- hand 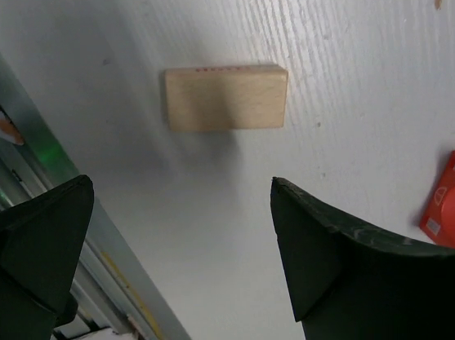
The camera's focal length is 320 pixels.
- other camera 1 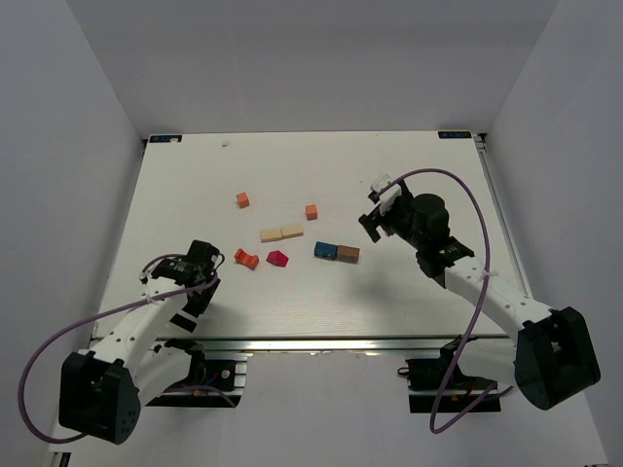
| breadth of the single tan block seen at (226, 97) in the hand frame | 33mm |
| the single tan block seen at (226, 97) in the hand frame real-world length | 64mm |
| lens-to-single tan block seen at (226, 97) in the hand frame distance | 160mm |
